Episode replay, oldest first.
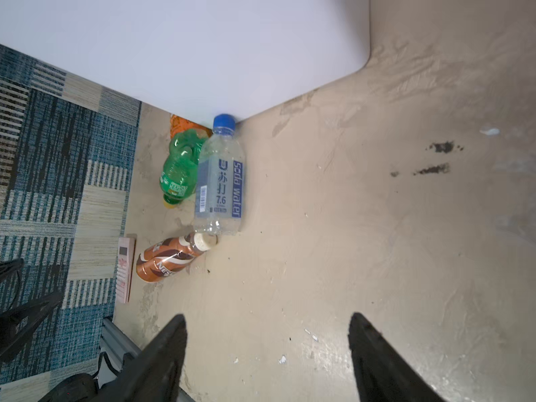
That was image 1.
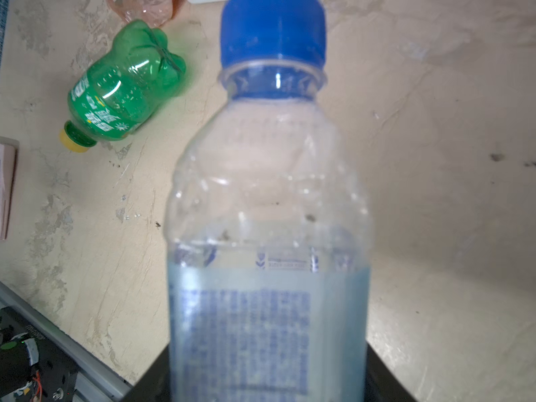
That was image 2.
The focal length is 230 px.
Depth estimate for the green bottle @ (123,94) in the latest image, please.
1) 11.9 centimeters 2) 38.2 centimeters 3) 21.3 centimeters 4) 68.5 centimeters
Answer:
3
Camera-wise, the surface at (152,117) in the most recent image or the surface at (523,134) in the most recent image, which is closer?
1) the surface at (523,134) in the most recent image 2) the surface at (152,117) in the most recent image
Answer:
1
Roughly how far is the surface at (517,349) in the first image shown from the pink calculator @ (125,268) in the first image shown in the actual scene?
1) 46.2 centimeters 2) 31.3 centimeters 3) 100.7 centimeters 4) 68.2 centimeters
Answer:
4
